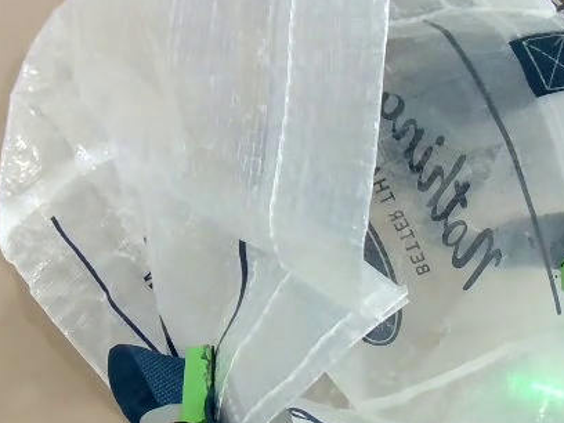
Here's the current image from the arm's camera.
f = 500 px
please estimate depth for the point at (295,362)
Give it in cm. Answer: 10.8 cm.
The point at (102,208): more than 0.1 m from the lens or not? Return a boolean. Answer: True
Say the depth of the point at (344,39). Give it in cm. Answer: 9.6 cm.
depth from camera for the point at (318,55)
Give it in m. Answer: 0.100 m.
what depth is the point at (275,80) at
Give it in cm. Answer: 10.7 cm.
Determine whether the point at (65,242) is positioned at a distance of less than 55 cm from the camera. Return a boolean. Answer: True
